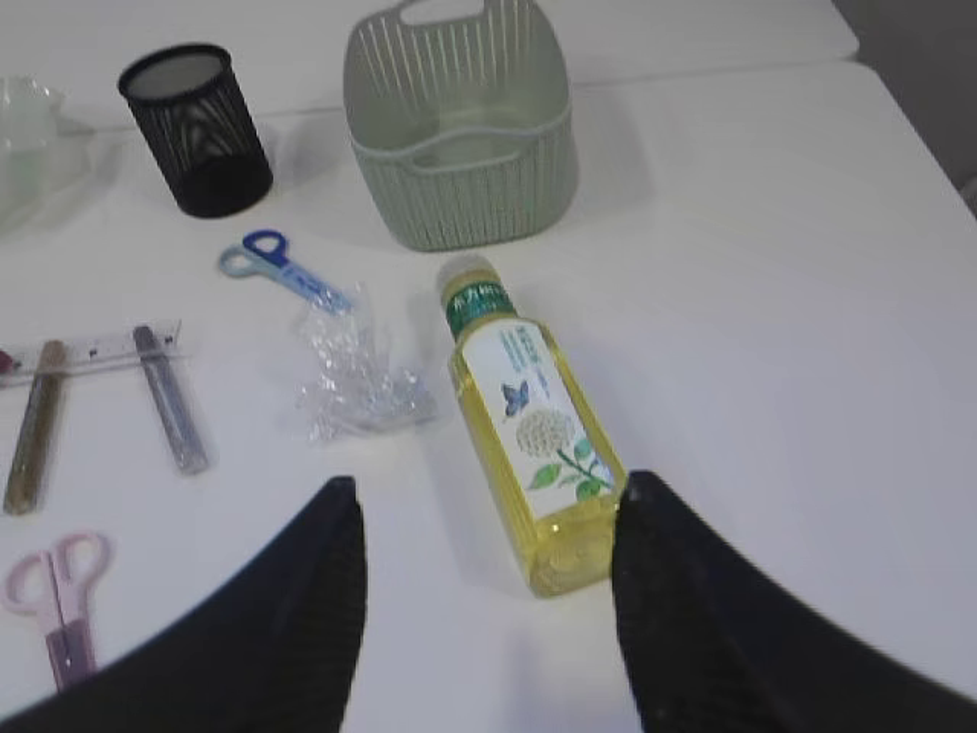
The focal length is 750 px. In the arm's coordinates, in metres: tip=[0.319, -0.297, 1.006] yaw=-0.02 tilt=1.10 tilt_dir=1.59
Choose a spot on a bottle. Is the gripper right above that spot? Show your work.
Bottle: pixel (527, 420)
Going straight down, the gripper lands: below the image
Gap right in the image ~ 0.008 m
Gap up in the image ~ 0.137 m
Image right, in the arm's axes = (cos(yaw), sin(yaw)) = (cos(-0.02), sin(-0.02)) = (1.000, -0.020)
Image up, in the arm's axes = (-sin(yaw), cos(yaw)) = (0.020, 1.000)
Move = gap right * image right + gap up * image up = 0.008 * (1.000, -0.020) + 0.137 * (0.020, 1.000) = (0.011, 0.137) m
Goal = tip + move = (0.319, -0.297) + (0.011, 0.137) = (0.330, -0.160) m
Distance to move = sqrt(0.011**2 + 0.137**2) = 0.137 m
Lined up (within 0.02 m)? 0.137 >= 0.02, so no
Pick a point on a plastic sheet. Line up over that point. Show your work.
Plastic sheet: pixel (354, 374)
Going straight down, the gripper lands: below the image
Gap right in the image ~ -0.099 m
Gap up in the image ~ 0.224 m
Image right, in the arm's axes = (cos(yaw), sin(yaw)) = (cos(-0.02), sin(-0.02)) = (1.000, -0.020)
Image up, in the arm's axes = (-sin(yaw), cos(yaw)) = (0.020, 1.000)
Move = gap right * image right + gap up * image up = -0.099 * (1.000, -0.020) + 0.224 * (0.020, 1.000) = (-0.095, 0.226) m
Goal = tip + move = (0.319, -0.297) + (-0.095, 0.226) = (0.224, -0.071) m
Distance to move = sqrt((-0.095)**2 + 0.226**2) = 0.245 m
Lined up before moving (within 0.02 m)? 0.245 >= 0.02, so no
